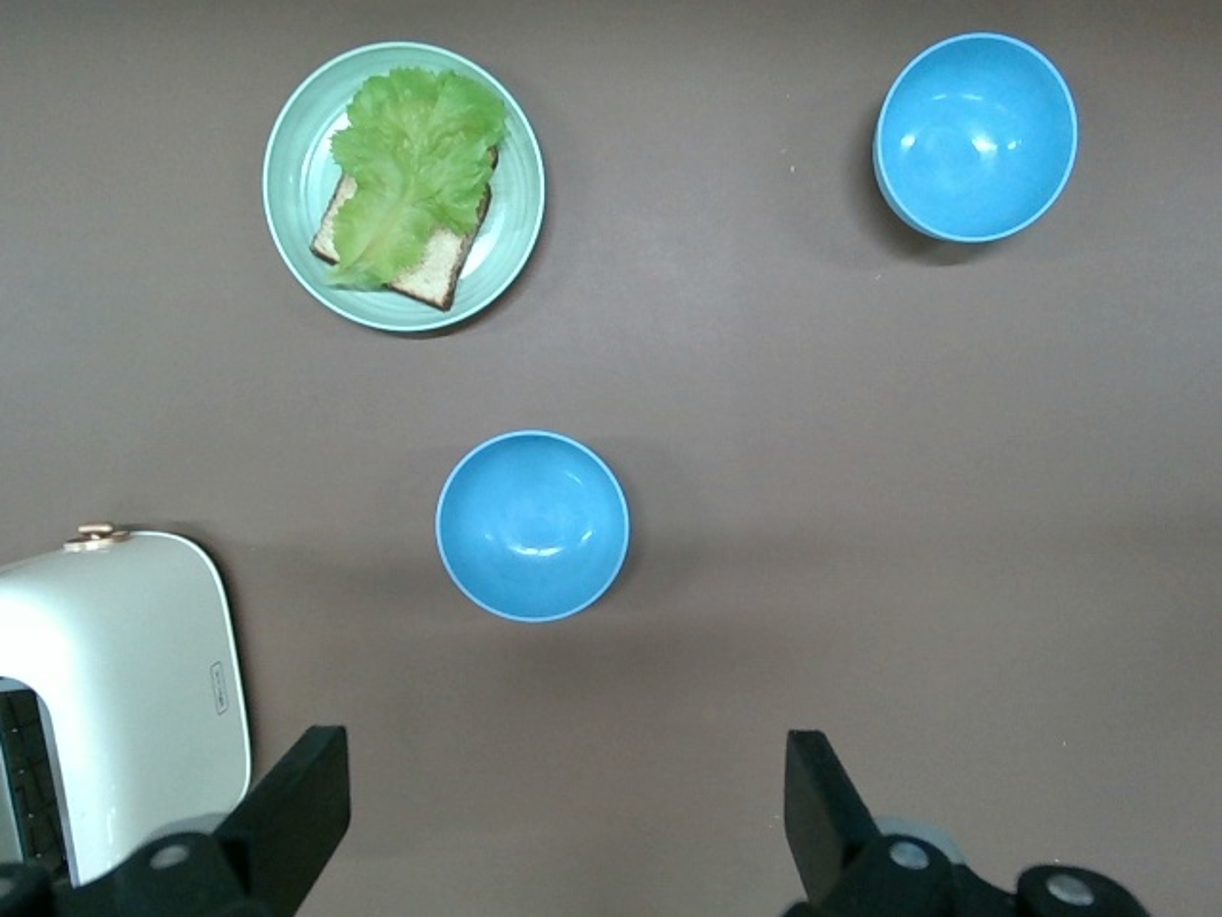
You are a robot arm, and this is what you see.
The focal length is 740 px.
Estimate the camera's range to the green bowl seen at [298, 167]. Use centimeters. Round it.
about 53 cm
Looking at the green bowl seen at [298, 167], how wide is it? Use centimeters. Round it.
about 20 cm
